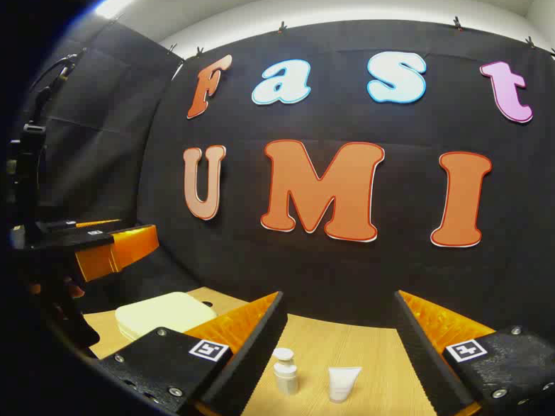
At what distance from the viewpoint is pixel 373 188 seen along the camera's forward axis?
58.5 centimetres

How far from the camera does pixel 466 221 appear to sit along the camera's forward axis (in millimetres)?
473

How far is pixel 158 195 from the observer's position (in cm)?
103.8

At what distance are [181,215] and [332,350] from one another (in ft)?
2.733

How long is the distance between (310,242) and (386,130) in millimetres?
444

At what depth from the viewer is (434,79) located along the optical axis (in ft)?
1.493

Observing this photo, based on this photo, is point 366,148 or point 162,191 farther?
point 162,191

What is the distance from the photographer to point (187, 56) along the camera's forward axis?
1044 mm

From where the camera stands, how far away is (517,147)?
0.357 meters

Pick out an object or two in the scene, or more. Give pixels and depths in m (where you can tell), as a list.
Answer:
- white tube (343, 383)
- small jar (286, 371)
- suitcase (165, 313): 0.464 m

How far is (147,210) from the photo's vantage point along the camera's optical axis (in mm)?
1106

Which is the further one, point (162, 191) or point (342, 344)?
point (162, 191)

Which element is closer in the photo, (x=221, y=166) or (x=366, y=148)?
(x=366, y=148)

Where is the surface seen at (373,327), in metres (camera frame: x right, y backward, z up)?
(0.302, -0.645, -0.482)

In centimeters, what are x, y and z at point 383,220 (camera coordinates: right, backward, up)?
(29.2, -58.4, -4.3)

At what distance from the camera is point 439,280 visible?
52.4cm

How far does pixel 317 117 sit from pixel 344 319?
0.772 metres

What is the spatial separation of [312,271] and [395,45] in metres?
0.914
